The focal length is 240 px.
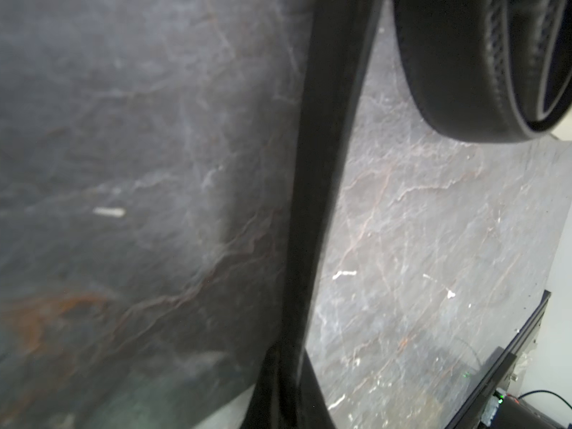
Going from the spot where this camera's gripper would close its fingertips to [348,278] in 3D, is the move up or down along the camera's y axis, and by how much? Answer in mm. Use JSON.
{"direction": "up", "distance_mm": 23}

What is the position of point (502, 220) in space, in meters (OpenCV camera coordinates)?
(0.198, 0.005, 0.220)

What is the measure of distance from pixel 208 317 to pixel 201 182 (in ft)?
0.134

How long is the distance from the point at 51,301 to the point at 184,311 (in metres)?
0.030

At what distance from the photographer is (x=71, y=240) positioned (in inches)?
2.13

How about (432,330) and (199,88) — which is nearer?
(199,88)

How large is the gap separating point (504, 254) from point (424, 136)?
21.3 cm

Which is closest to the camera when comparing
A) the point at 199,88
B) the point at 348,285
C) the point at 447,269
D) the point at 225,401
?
the point at 199,88

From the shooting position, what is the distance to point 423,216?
0.456ft

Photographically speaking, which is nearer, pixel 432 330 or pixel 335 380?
pixel 335 380

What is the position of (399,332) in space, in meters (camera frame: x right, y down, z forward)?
(0.073, 0.071, 0.154)

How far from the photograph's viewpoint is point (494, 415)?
0.314 meters

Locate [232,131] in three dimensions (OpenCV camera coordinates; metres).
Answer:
(-0.015, -0.022, 0.069)

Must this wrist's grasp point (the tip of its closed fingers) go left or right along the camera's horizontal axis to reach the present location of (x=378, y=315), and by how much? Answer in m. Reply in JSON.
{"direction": "right", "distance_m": 0.053}

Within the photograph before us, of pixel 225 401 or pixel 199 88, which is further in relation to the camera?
pixel 225 401

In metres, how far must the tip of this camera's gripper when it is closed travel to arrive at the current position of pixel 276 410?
0.033

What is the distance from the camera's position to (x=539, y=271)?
0.380m

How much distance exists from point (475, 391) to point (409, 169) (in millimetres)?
356

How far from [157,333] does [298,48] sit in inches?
3.55

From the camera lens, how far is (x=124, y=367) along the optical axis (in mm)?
66

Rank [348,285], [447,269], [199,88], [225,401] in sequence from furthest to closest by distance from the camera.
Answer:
[447,269]
[348,285]
[225,401]
[199,88]

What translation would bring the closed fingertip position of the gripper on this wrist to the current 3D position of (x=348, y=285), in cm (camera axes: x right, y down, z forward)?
(3.0, -2.0, 1.9)

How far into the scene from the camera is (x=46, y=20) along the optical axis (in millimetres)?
45

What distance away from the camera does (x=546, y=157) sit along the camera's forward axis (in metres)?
0.251

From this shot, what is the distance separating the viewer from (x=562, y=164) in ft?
0.972

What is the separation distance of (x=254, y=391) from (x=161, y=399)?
0.104 feet

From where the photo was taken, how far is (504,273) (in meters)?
0.265
